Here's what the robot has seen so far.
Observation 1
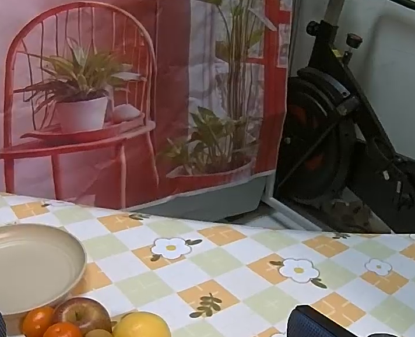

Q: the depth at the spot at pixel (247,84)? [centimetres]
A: 137.8 cm, roughly.
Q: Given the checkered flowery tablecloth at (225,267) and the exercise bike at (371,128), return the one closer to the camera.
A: The checkered flowery tablecloth is the nearer one.
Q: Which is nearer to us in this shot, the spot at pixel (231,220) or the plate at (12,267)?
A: The plate at (12,267), by the look of it.
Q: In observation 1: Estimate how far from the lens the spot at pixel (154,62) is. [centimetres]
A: Roughly 116.0 cm.
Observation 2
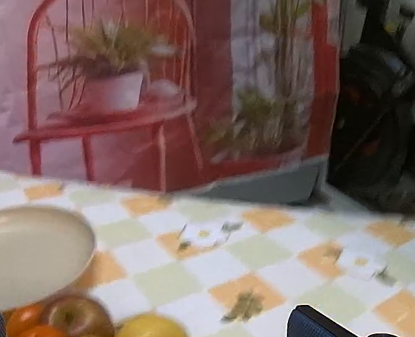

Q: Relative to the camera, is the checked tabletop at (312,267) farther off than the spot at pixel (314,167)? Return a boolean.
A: false
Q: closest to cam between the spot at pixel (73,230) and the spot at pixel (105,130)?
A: The spot at pixel (73,230) sits closer.
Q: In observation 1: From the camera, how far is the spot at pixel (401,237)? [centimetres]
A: Close to 67.3 cm.
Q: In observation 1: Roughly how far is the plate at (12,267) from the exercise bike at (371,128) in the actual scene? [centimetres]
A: Approximately 117.0 cm.
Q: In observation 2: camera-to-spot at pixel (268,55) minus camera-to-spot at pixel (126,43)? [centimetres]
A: 21.4 cm more distance.
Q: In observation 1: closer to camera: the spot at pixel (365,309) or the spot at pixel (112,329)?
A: The spot at pixel (112,329).
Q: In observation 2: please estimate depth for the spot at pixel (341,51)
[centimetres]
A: The spot at pixel (341,51) sits about 138.6 cm away.
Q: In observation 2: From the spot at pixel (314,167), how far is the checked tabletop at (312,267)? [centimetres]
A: 104.0 cm
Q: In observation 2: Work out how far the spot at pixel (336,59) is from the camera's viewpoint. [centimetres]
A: Maybe 130.8 cm.
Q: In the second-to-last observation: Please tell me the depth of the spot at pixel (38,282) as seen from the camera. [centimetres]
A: 50.6 cm or so.
